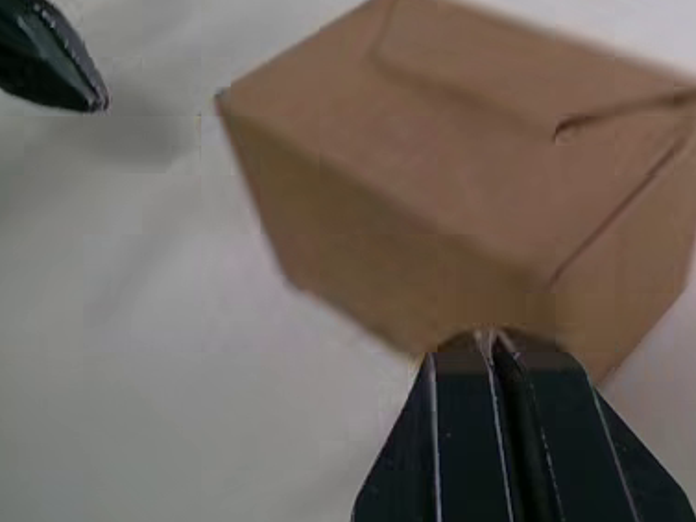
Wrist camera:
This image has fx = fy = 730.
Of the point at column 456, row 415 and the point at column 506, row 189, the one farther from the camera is the point at column 506, row 189.
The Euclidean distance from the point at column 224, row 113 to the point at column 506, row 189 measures 7.9 centimetres.
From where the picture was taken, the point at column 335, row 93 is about 18.1 centimetres away.
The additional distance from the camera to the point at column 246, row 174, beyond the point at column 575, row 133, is 4.6 centimetres.
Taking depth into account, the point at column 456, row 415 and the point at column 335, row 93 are 12.6 centimetres apart.
